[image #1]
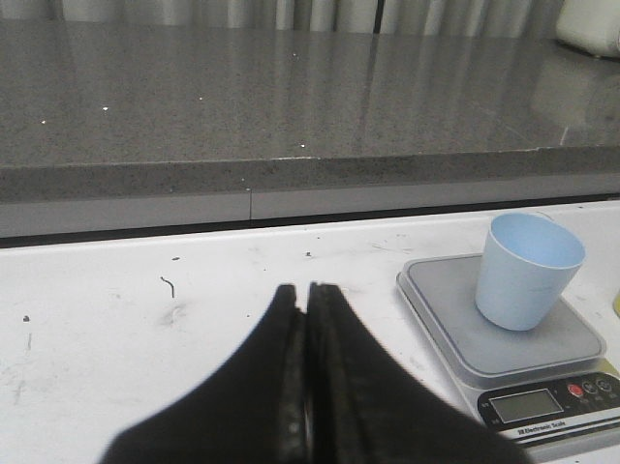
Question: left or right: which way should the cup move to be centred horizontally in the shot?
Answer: left

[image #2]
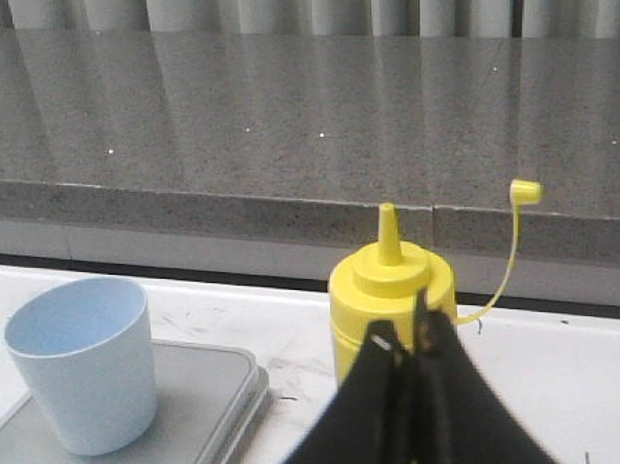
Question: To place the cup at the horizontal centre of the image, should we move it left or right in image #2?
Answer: right

